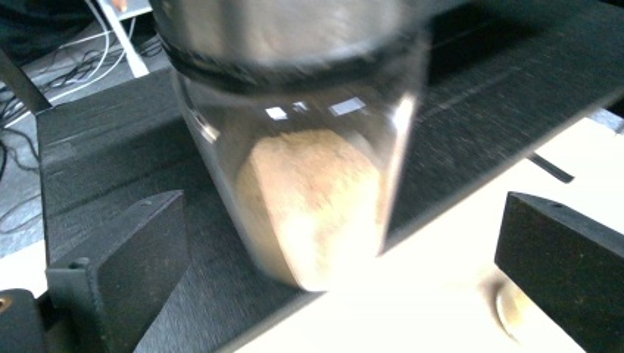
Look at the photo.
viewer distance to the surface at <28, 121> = 1.450 m
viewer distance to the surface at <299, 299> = 0.111 m
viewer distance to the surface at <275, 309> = 0.109 m
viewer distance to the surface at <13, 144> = 1.349 m
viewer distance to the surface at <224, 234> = 0.127 m
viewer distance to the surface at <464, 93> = 0.173 m
